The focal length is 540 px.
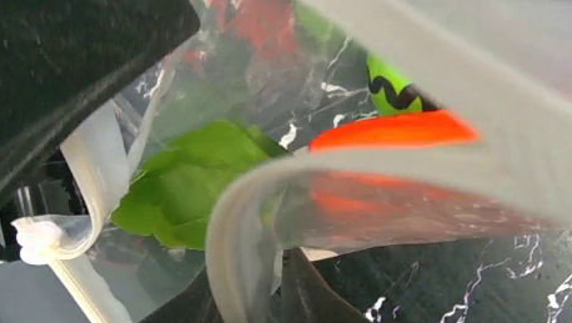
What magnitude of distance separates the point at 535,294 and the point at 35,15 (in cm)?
30.4

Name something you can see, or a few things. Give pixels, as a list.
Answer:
- green leaf [190,181]
- zipper strip [234,236]

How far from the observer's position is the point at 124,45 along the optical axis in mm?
96

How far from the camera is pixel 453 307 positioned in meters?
0.338

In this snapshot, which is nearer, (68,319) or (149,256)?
(149,256)

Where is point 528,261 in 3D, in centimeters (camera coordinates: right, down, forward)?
(13.7, 5.7, 30.8)

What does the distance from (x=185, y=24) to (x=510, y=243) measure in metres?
0.269

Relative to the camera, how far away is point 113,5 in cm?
9.1

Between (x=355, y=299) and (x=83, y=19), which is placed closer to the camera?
(x=83, y=19)

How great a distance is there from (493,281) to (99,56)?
11.36 inches

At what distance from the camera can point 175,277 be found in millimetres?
492

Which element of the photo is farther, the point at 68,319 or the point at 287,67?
the point at 68,319

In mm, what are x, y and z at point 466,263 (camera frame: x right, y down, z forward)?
(109, 62, 330)

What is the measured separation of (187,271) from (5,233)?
15.8cm

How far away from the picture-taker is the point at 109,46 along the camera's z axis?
95 millimetres

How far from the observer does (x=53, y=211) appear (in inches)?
15.83

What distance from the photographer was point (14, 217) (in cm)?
38.9

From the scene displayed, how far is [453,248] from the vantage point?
33.3 centimetres
